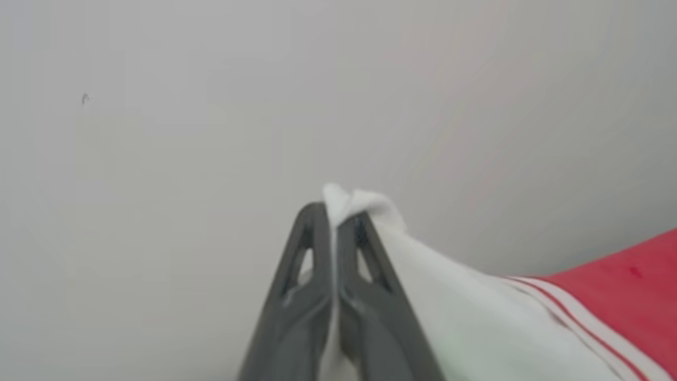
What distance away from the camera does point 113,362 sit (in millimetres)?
533

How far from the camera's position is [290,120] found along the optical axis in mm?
423

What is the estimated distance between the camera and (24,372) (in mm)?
485

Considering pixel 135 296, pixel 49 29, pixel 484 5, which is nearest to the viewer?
pixel 49 29

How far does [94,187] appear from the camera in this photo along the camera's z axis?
415 mm

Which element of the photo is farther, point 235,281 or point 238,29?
point 235,281

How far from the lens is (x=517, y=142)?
0.507m

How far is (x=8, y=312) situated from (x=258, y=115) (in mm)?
293

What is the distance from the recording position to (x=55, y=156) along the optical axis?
1.278ft

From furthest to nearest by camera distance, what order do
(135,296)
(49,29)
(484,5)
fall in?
(135,296), (484,5), (49,29)

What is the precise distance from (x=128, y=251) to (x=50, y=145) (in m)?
0.126

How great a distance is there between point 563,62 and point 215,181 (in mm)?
338

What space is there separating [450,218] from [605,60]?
0.220m

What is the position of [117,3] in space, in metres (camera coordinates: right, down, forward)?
(-0.152, -0.128, 0.329)

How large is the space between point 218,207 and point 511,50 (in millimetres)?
299

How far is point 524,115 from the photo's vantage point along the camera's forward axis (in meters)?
0.486

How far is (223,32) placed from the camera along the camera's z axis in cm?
36.1

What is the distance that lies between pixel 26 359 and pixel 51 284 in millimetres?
85

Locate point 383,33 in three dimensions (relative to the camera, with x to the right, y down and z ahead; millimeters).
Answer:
(36, -127, 394)

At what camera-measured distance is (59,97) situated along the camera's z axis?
0.361m

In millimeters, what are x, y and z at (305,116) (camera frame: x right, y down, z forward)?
(-28, -63, 424)

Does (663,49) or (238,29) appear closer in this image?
(238,29)

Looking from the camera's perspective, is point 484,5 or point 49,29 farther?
point 484,5
